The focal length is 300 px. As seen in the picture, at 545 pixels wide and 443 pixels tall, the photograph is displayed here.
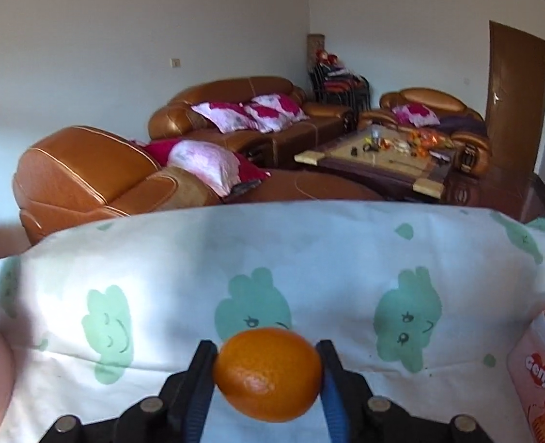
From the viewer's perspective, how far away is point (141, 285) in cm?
16.1

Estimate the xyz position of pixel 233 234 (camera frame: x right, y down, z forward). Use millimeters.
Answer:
(-23, 7, 176)

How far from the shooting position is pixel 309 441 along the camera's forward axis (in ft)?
0.38

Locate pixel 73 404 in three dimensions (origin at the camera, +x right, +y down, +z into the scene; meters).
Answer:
(-0.123, 0.106, 0.125)

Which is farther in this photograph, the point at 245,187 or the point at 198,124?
the point at 198,124

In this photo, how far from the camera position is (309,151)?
65.45 inches

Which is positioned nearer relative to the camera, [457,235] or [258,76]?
[457,235]

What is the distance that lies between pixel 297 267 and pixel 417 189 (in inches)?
50.18

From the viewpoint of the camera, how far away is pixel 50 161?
2.753 ft

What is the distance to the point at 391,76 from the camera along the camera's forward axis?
141.45 inches

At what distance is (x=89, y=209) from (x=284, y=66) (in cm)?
347.2

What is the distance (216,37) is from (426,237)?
316.4cm

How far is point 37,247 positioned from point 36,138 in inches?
80.26

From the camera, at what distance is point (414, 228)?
0.17 m

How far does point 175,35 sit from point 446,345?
2.90 metres

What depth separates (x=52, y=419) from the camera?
0.11 metres

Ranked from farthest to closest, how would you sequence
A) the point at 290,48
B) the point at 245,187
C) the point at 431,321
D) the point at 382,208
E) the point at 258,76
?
the point at 290,48, the point at 258,76, the point at 245,187, the point at 382,208, the point at 431,321

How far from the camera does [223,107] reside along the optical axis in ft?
7.23

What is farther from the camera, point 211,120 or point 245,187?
point 211,120

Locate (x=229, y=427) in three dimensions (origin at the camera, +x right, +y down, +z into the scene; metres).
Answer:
(-0.022, 0.104, 0.124)

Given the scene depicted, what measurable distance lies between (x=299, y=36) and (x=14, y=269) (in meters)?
4.50

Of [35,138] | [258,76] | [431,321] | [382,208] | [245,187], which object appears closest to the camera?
[431,321]

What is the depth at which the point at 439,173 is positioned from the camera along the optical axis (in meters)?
1.42
